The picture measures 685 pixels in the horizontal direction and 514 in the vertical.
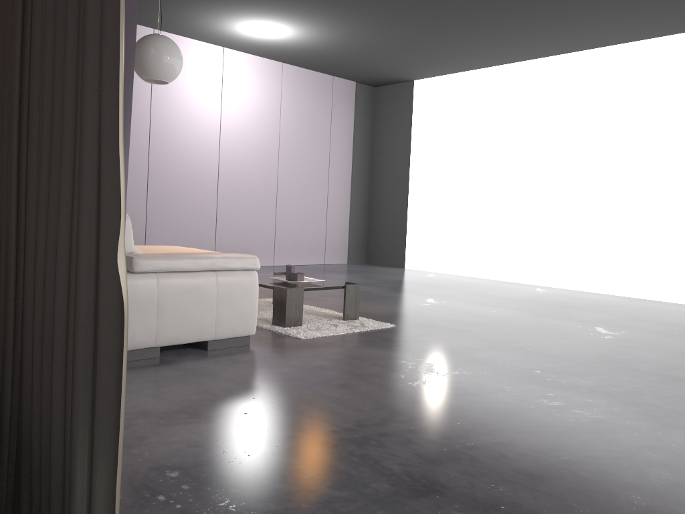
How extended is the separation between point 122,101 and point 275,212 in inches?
311

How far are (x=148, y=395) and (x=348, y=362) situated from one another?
111cm

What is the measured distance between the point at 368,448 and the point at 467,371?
4.13 ft

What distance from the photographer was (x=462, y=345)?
3.78 metres

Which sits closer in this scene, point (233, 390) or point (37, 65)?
point (37, 65)

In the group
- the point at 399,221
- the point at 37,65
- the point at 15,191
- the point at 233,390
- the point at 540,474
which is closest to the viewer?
the point at 37,65

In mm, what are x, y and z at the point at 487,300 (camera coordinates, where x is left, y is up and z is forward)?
(-1490, -742, 6069)

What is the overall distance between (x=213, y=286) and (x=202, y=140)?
4.98 meters

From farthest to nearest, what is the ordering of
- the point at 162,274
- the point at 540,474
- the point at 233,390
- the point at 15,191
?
the point at 162,274
the point at 233,390
the point at 540,474
the point at 15,191

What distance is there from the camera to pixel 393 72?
8.99 metres

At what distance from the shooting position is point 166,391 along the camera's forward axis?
2.55 m

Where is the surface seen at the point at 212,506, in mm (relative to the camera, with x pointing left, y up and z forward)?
(346, -742, 1575)

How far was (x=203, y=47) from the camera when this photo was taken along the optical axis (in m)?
7.83

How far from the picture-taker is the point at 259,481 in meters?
1.74

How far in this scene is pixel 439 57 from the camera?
8065 mm

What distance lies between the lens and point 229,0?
6.24m

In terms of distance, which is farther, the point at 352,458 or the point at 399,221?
the point at 399,221

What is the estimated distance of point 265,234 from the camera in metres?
8.66

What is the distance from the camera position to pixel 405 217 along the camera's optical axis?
9.53 metres

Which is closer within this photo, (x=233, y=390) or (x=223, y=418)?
(x=223, y=418)

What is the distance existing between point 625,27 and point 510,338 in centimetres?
428

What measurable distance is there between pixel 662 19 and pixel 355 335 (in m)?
4.90

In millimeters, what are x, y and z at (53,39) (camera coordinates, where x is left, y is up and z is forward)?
(586, 381, 1203)
